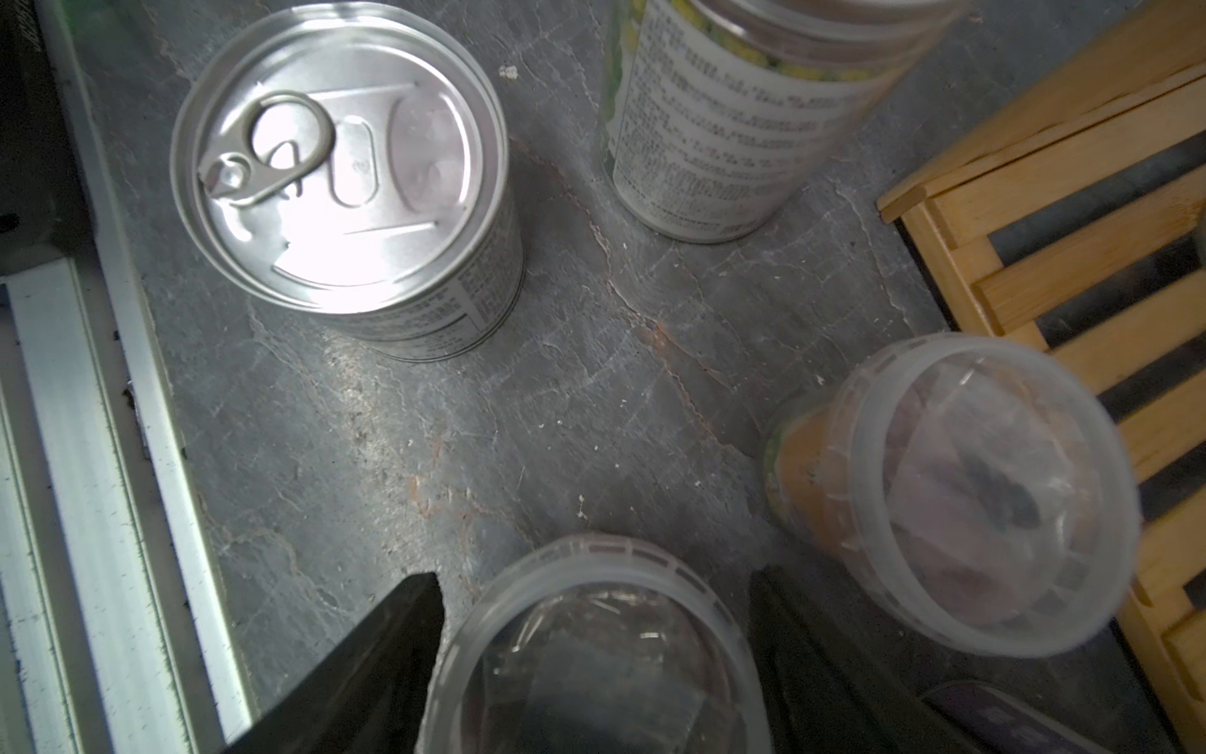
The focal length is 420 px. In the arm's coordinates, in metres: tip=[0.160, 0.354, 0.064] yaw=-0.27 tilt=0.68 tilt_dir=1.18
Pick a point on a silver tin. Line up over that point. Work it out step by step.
Silver tin: pixel (345, 202)
Going straight down, the gripper lands at: (596, 605)
Error right in the image ≈ -0.062 m
Error up in the image ≈ 0.085 m
Image right, in the arm's axes = (cos(yaw), sin(yaw)) = (cos(-0.27), sin(-0.27)) = (0.964, -0.267)
Image up, in the arm's axes = (-sin(yaw), cos(yaw)) = (0.267, 0.964)
Move = error right · image right + error up · image up = -0.062 · (0.964, -0.267) + 0.085 · (0.267, 0.964) = (-0.037, 0.098) m
Goal = tip + move = (0.160, 0.354) + (-0.037, 0.098) = (0.123, 0.452) m
Distance to move = √((-0.037)² + 0.098²) = 0.105 m
Lined up to begin with (within 0.02 m)? 0.105 ≥ 0.02, so no
